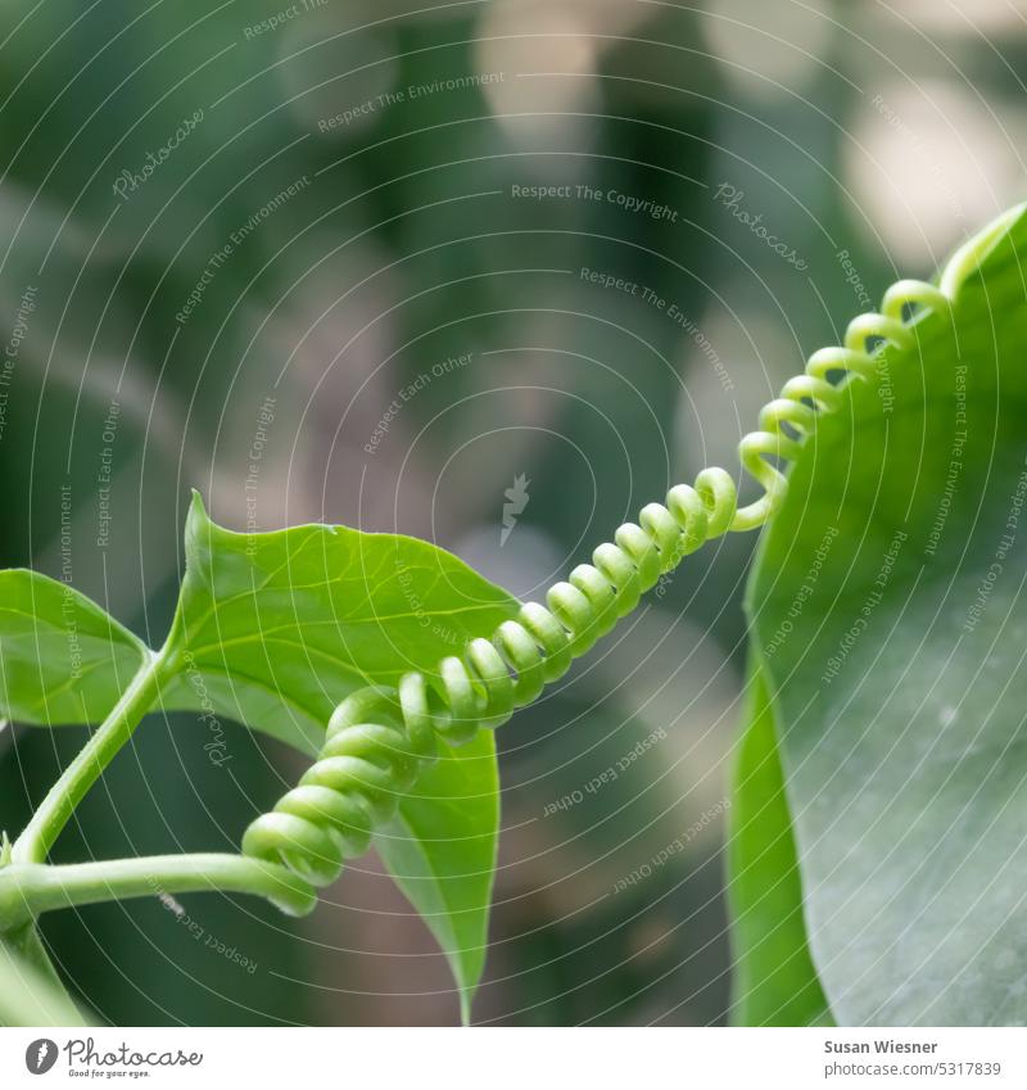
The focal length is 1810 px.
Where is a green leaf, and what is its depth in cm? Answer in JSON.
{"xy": [336, 647], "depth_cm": 12.4}
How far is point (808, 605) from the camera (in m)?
0.12
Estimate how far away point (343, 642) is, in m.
0.12
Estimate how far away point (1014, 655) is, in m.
0.12
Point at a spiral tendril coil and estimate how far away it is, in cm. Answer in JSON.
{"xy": [556, 627], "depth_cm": 12.2}
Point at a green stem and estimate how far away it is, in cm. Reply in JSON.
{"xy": [91, 761], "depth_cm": 11.6}
